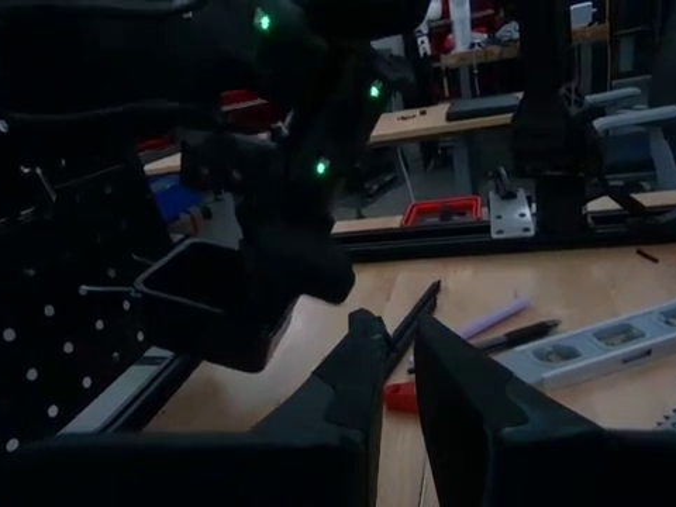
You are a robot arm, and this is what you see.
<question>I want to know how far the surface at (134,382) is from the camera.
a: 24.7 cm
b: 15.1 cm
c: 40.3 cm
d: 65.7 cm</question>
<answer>c: 40.3 cm</answer>
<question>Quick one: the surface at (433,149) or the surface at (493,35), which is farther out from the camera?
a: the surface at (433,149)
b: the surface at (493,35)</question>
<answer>a: the surface at (433,149)</answer>
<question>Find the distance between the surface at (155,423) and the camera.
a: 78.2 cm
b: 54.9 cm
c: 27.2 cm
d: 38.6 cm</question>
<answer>d: 38.6 cm</answer>
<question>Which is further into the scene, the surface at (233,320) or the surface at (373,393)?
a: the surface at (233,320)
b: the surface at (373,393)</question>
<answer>a: the surface at (233,320)</answer>
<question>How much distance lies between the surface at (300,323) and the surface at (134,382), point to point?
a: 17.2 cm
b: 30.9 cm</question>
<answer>a: 17.2 cm</answer>
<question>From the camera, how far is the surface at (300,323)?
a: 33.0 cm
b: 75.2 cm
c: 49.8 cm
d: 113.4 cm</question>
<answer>c: 49.8 cm</answer>
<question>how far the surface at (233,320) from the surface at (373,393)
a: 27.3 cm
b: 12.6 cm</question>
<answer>a: 27.3 cm</answer>
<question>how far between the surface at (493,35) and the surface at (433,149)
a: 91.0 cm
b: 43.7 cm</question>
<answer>a: 91.0 cm</answer>
